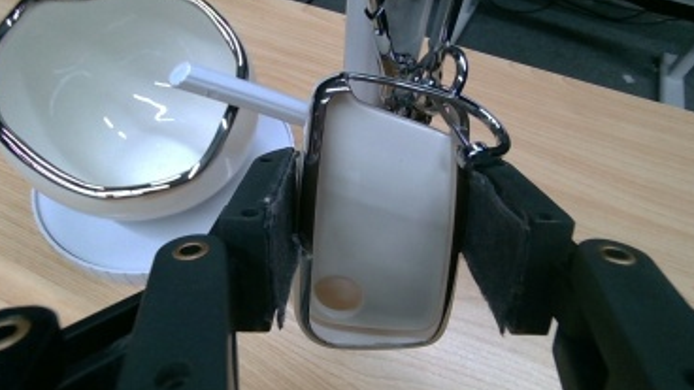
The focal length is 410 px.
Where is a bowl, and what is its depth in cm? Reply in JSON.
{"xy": [127, 146], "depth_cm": 26.0}
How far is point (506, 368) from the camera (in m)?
0.215
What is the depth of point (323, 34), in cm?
39.2
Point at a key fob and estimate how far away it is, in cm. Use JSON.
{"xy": [380, 168], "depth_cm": 8.9}
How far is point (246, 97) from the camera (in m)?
0.109
